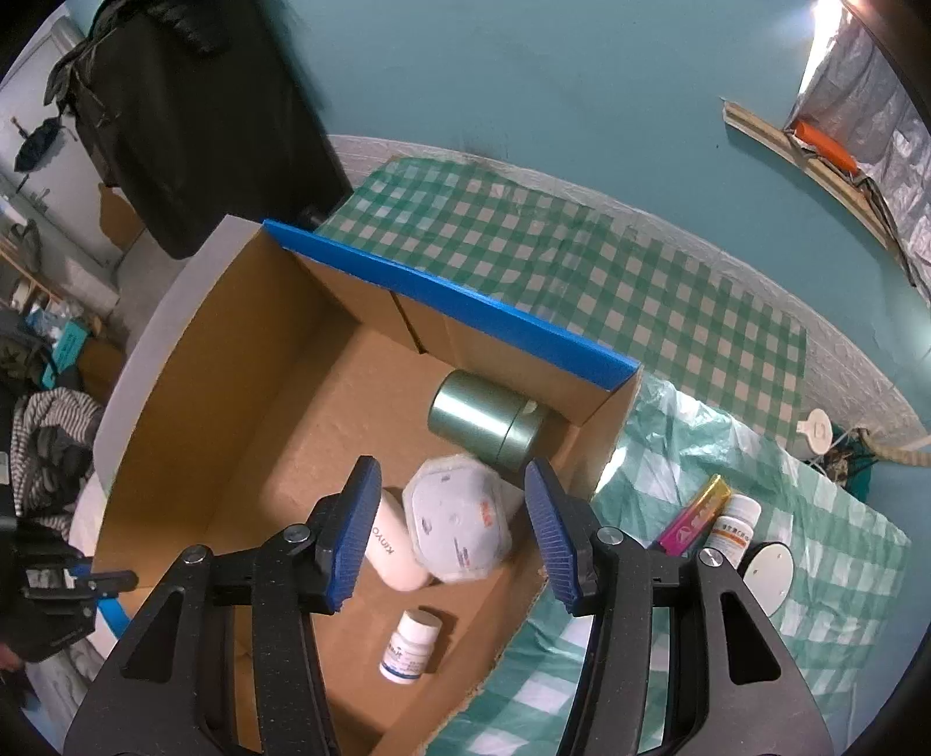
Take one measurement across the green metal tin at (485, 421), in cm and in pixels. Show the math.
Actual size ≈ 6.2 cm
Edges: (434, 397), (535, 445)
Size in pixels = √((535 - 434)² + (445 - 397)²) = 112 px
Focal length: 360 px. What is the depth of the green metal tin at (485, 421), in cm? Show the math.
Distance = focal length · actual size / size in pixels = 360 · 6.2 / 112 = 19.9 cm
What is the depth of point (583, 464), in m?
0.15
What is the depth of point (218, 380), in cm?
20.4
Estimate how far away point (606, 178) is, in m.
0.60
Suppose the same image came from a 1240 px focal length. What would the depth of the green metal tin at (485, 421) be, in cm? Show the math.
Distance = focal length · actual size / size in pixels = 1240 · 6.2 / 112 = 68.6 cm
